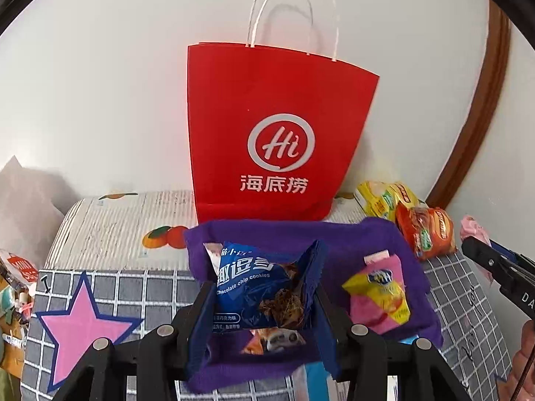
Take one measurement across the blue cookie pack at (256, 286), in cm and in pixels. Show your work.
Actual size: about 4.8 cm
Edges: (217, 287), (317, 285)
Size in the image = sqrt((317 - 217)^2 + (287 - 285)^2) = 100 px
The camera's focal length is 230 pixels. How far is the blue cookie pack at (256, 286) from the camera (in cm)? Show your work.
Depth = focal length * actual size / size in the image = 230 * 4.8 / 100 = 11.0 cm
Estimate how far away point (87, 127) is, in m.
0.277
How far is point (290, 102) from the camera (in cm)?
22.2
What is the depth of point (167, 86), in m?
0.275
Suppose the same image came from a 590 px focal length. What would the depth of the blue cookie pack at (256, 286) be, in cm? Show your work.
Depth = focal length * actual size / size in the image = 590 * 4.8 / 100 = 28.3 cm
